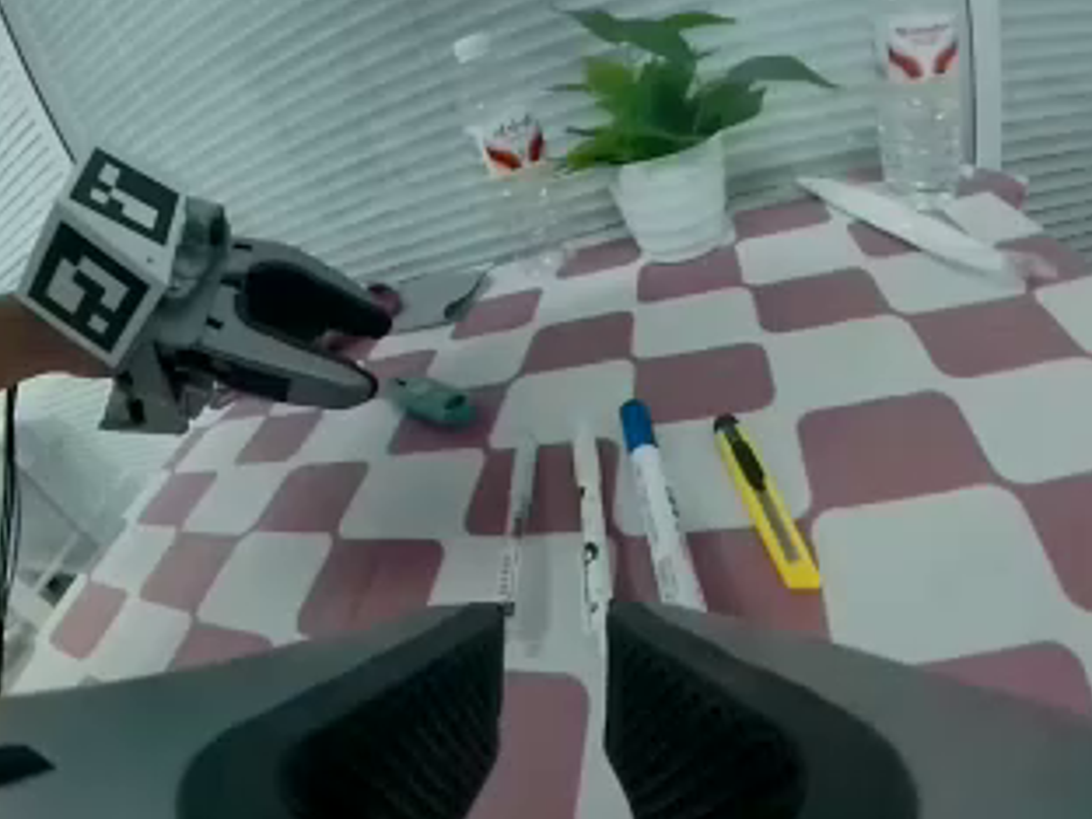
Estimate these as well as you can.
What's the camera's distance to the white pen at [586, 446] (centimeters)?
28.7 cm
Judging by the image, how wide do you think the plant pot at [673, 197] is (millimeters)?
83 mm
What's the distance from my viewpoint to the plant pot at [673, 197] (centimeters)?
40.5 cm
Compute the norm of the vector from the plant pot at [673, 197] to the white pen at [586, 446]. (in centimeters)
22.2 cm
